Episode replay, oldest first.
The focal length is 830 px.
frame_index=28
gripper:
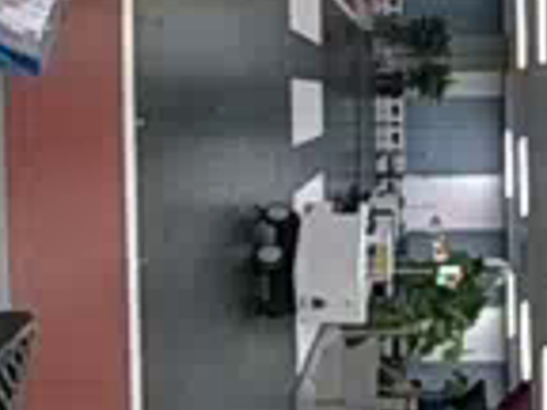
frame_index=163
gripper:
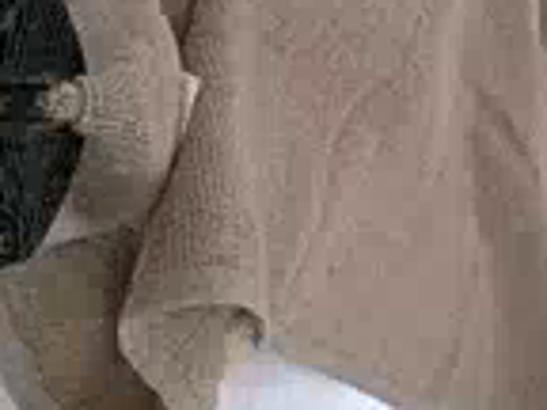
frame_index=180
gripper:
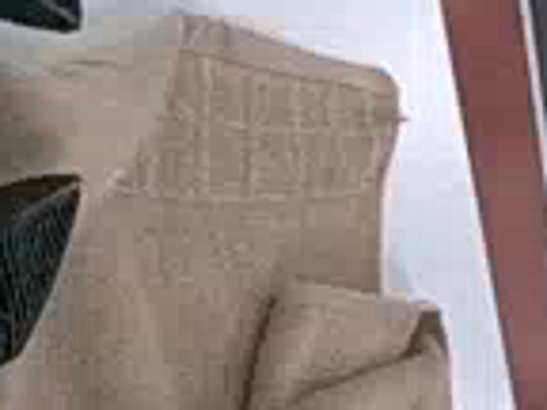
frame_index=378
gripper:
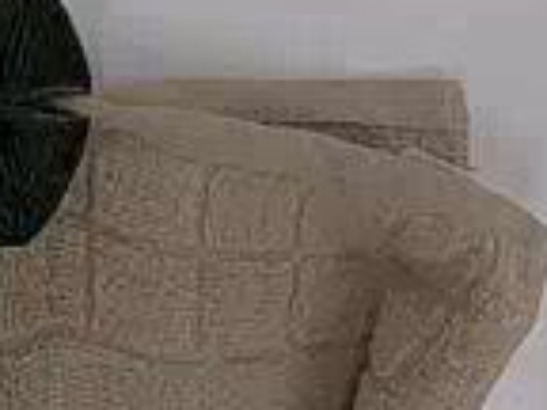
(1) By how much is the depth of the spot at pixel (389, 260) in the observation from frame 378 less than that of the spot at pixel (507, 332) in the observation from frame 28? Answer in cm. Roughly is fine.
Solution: 999 cm
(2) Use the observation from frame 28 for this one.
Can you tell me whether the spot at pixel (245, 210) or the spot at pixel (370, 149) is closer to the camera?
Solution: the spot at pixel (245, 210)
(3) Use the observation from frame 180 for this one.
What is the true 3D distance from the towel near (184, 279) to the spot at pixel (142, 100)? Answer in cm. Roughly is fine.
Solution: ~7 cm
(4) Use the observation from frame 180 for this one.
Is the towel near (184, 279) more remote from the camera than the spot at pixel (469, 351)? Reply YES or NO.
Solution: NO
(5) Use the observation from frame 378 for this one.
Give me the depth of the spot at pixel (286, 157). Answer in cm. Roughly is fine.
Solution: ~24 cm
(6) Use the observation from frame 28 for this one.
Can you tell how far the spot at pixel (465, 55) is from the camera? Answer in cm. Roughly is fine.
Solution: ~1061 cm
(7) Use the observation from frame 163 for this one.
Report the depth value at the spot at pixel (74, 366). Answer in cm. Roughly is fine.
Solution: ~26 cm
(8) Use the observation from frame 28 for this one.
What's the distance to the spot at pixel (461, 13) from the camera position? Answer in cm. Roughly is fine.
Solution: ~1056 cm
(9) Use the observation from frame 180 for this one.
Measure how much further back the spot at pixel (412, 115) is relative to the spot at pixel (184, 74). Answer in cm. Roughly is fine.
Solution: ~18 cm
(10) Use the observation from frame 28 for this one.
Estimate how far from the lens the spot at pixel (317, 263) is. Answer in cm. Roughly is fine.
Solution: ~513 cm
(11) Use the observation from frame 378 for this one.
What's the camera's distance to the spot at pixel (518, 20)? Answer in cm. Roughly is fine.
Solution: ~28 cm
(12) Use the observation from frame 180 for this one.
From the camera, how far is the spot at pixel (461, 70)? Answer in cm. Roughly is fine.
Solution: ~248 cm
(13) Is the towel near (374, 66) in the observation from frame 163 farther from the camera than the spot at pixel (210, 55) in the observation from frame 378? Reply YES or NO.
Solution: YES
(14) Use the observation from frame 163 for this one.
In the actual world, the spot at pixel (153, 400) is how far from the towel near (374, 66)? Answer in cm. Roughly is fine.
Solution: ~15 cm
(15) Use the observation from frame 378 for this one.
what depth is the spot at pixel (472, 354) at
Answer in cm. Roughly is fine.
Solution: ~27 cm
